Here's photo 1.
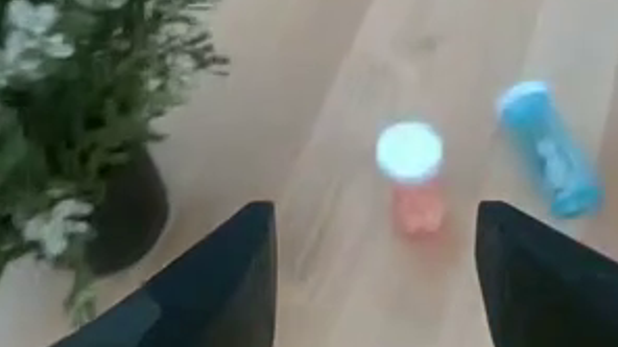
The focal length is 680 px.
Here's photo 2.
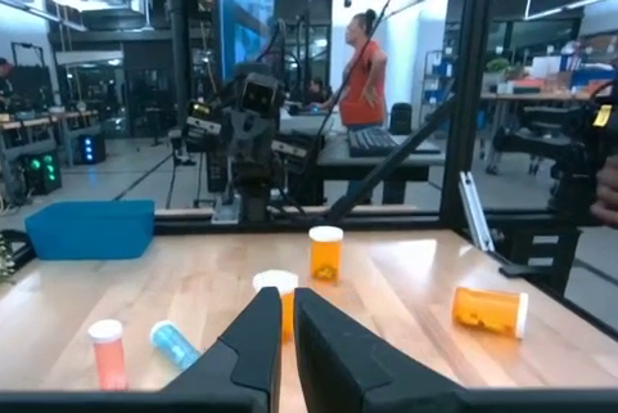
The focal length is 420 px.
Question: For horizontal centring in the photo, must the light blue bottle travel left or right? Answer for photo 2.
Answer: Right

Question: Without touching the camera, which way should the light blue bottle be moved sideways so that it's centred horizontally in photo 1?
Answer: Left

